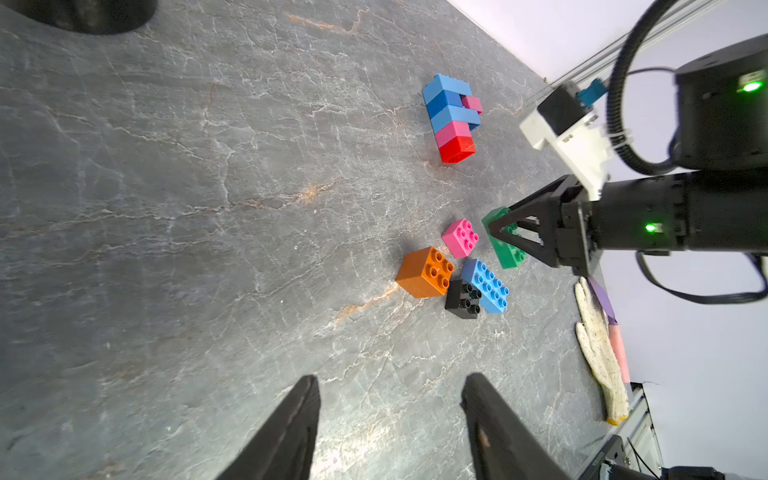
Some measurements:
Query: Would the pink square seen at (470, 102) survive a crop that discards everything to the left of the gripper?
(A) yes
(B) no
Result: A
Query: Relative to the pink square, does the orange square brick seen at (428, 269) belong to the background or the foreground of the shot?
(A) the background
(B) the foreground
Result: B
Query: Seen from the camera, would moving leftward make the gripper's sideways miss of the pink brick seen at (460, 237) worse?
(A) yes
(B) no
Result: A
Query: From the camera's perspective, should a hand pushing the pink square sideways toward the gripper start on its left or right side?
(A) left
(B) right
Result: B
